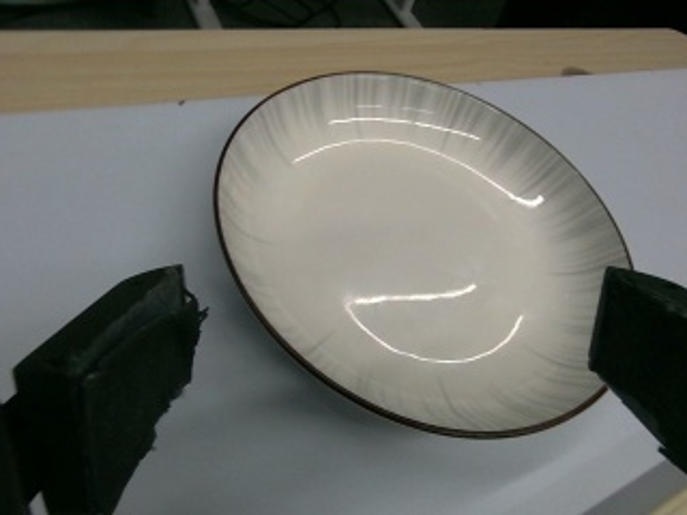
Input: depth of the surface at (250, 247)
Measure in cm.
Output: Close to 18.4 cm.
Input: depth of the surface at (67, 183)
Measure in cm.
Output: Close to 19.5 cm.
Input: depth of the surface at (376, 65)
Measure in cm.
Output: Close to 34.2 cm.
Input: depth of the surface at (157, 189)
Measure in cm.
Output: Close to 20.4 cm.
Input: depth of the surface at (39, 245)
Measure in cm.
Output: Close to 17.7 cm.
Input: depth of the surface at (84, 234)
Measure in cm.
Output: Close to 18.4 cm.
